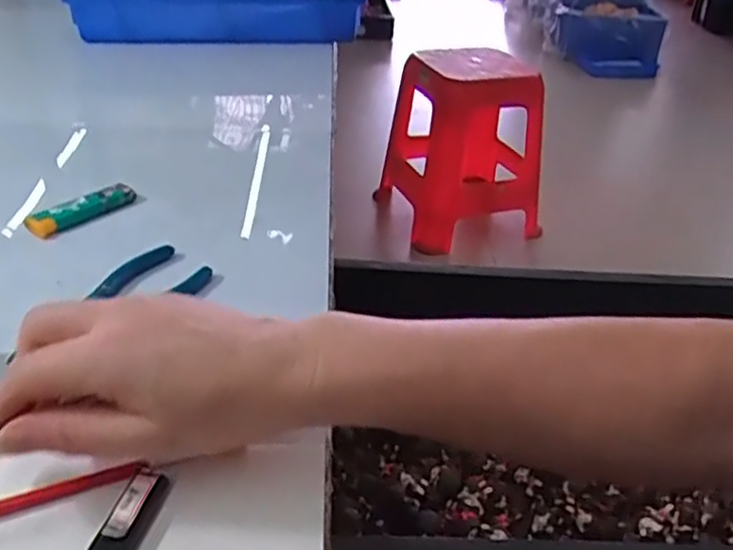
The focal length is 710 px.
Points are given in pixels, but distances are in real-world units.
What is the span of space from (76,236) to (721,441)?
421 mm

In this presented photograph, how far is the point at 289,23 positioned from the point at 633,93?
5.533 ft

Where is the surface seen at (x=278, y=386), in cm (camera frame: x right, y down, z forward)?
(-3.6, 4.5, 29.3)

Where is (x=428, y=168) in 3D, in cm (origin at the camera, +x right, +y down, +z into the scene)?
(18.0, -30.5, 201.9)

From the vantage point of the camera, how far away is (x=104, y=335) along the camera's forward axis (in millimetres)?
295

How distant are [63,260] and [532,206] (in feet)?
6.13

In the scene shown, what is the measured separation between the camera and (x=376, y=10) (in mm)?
2639

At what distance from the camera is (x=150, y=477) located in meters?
0.32

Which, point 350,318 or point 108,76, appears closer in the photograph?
point 350,318

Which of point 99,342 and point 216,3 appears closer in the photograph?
point 99,342

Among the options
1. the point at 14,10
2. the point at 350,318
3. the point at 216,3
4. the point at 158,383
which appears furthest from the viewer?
the point at 14,10

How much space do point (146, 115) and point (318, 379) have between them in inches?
29.24

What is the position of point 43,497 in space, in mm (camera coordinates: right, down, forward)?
(-139, 96, 317)

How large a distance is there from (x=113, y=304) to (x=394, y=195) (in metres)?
1.82

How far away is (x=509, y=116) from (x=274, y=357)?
1662 mm

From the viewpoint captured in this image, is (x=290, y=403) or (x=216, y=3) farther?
(x=216, y=3)

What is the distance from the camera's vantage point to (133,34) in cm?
87.9

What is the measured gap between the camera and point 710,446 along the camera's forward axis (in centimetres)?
31.2

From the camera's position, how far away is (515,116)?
1800 mm

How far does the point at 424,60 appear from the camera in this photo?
1.76 metres

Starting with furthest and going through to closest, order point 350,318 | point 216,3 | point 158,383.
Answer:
point 216,3, point 350,318, point 158,383

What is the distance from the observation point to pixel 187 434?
29.5cm

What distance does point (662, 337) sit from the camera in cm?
30.6
